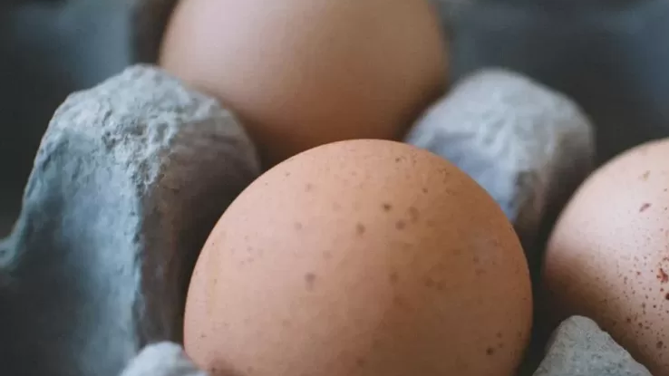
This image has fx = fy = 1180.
which nearer the brown egg located at 363,304 vs point 175,270 ... The brown egg located at 363,304.
point 92,113 depth value ... 173 mm.
point 169,218 distance to camera ... 173 mm.
